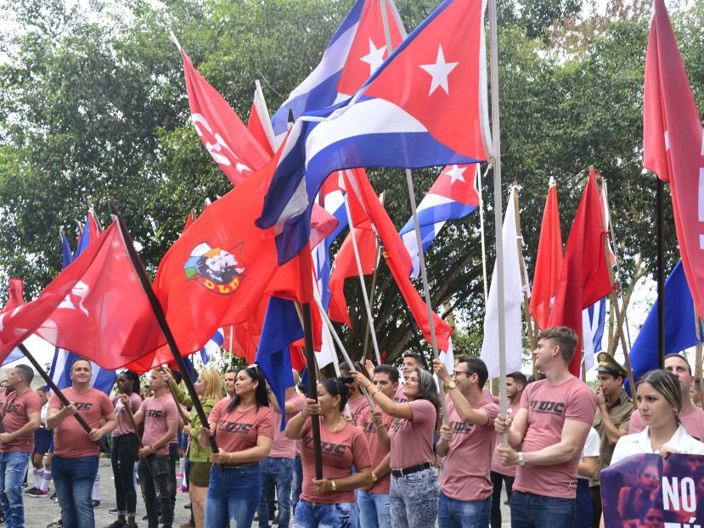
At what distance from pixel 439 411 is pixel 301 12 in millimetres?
15310

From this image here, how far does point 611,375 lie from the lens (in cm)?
772

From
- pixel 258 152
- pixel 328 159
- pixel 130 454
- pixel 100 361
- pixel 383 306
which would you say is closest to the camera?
pixel 328 159

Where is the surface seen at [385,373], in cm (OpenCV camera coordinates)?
(28, 93, 793)

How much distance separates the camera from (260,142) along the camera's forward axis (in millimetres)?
9796

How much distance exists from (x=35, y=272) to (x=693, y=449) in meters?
21.8

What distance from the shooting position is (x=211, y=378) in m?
10.2

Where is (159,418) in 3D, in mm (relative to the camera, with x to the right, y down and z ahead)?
(-2270, 1825, 11025)

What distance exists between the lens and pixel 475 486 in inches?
263

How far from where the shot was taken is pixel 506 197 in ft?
71.3

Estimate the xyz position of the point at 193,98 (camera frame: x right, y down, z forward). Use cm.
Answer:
(-161, -169, 954)

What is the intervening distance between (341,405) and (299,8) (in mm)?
16111

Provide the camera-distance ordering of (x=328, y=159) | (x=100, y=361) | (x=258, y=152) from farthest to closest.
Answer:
(x=258, y=152) → (x=100, y=361) → (x=328, y=159)

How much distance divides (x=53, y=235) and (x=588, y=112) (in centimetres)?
1345

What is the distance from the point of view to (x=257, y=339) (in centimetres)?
931

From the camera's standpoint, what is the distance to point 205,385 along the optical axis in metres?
10.4

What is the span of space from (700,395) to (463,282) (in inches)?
631

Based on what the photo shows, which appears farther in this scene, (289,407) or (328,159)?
(289,407)

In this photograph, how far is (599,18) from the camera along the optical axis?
23318 mm

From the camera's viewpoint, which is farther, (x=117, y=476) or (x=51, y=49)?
(x=51, y=49)

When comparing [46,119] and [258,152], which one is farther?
[46,119]

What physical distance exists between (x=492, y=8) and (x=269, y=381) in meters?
3.29

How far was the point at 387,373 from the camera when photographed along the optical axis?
794 centimetres
